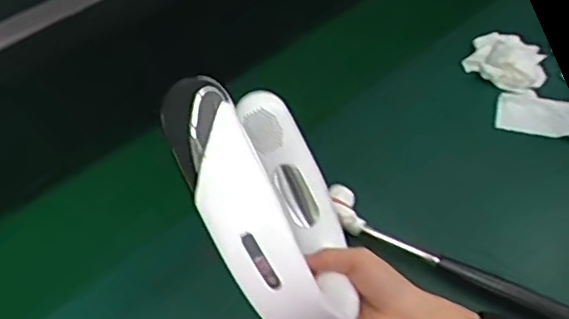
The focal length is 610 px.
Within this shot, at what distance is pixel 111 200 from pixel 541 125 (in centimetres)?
46.2

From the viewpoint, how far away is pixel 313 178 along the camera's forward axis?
1.754 ft

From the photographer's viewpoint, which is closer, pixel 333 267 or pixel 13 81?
pixel 333 267

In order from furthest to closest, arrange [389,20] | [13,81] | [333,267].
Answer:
1. [389,20]
2. [13,81]
3. [333,267]

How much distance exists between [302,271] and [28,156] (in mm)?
351

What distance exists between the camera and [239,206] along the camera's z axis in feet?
1.277

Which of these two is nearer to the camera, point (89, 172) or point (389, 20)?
point (89, 172)

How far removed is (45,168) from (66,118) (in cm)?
6.1

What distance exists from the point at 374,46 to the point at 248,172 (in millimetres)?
442

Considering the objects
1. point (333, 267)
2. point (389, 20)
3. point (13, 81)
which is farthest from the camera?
point (389, 20)

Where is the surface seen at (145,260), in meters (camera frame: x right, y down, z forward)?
(-0.141, 0.103, 0.621)

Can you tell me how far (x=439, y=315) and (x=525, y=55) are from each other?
1.204 feet

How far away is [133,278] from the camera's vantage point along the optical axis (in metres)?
0.626

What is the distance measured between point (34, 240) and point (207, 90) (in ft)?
1.073

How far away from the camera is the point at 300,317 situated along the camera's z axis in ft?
1.308

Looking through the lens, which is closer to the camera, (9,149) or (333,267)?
(333,267)

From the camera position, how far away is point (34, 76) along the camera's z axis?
57.9 cm

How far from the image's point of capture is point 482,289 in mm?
531

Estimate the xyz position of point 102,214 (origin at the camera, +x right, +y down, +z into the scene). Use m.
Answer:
(-0.184, 0.056, 0.616)

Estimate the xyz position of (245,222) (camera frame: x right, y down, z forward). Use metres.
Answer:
(-0.025, 0.040, 0.387)

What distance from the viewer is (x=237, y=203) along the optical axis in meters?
0.390

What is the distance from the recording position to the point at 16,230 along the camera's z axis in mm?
625

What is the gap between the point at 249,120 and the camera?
0.527 m
